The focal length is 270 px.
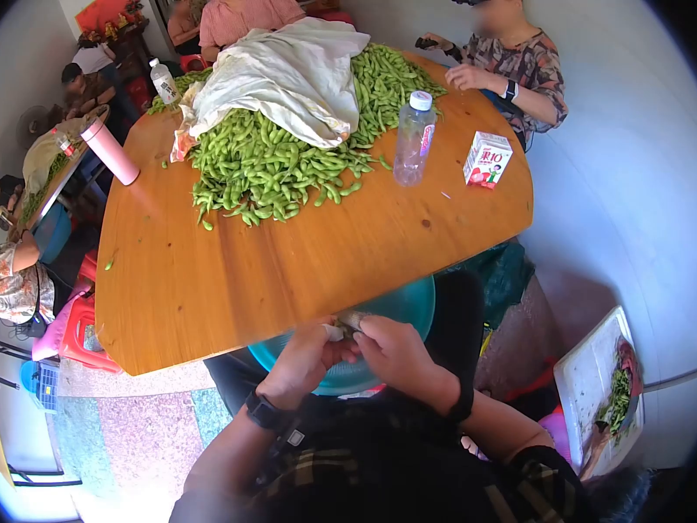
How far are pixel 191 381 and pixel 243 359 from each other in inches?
32.85

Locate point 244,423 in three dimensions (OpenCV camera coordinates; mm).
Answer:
(-127, 205, 273)

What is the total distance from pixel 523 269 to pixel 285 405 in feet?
4.36

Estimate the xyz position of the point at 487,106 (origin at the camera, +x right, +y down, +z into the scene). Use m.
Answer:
(0.433, -0.468, 0.637)

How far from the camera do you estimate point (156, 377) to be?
101.6cm

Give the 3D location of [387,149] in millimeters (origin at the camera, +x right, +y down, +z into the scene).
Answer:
(85, -234, 522)

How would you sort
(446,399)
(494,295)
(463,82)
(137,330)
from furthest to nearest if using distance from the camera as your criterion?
(494,295) → (463,82) → (137,330) → (446,399)

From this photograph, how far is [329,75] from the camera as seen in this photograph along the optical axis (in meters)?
0.45

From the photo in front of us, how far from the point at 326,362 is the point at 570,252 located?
1367 millimetres

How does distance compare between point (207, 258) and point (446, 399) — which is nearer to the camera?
point (446, 399)

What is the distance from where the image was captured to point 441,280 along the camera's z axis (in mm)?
545

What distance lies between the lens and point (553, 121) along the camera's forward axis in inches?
22.51

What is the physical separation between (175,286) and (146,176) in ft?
1.27

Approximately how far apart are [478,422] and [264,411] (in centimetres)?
27.2

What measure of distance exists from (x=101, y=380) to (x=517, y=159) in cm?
211.0

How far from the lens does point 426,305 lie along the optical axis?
542 mm

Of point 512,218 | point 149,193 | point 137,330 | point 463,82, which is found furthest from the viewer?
point 463,82

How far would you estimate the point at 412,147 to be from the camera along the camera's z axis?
15.89 inches

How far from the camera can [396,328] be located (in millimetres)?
309

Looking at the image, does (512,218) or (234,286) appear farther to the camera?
(512,218)

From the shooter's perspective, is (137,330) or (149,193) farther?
(149,193)

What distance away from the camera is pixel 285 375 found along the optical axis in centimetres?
29.3

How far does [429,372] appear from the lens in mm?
292
